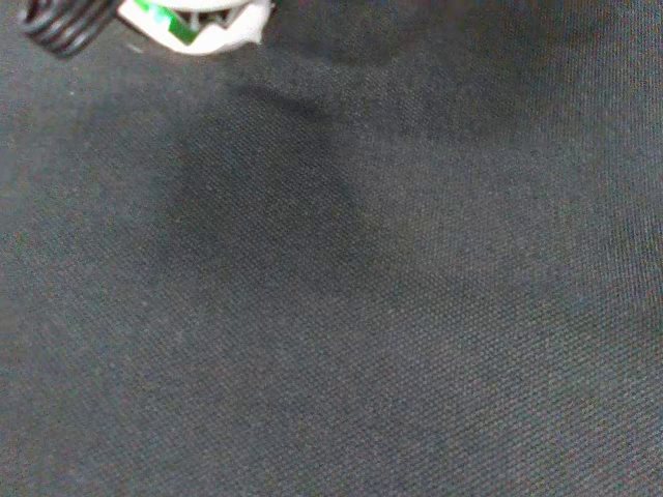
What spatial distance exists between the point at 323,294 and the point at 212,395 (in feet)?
0.082

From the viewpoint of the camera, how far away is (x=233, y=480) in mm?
97

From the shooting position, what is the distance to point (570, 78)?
5.25 inches

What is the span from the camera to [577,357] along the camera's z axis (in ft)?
0.349

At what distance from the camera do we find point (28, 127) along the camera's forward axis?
126mm

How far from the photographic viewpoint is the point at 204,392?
103 mm

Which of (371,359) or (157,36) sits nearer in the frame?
(371,359)

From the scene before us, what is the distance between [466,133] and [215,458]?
0.252ft

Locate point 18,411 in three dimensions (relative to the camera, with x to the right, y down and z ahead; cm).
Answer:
(-5.0, 2.6, 10.1)

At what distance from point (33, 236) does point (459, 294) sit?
0.077 meters

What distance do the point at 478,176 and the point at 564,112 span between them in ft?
0.080

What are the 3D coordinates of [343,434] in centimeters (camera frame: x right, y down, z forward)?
(0.1, 2.9, 10.0)

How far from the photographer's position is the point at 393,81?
132 mm

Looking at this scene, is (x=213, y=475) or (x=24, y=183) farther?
(x=24, y=183)

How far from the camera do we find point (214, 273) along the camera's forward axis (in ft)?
0.368

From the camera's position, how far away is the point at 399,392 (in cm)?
10.3

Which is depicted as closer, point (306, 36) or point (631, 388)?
point (631, 388)

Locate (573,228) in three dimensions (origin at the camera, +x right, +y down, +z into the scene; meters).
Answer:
(0.044, -0.004, 0.117)

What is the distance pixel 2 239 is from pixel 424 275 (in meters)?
0.076

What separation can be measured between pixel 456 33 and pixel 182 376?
9.2cm

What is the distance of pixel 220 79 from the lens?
0.433 feet
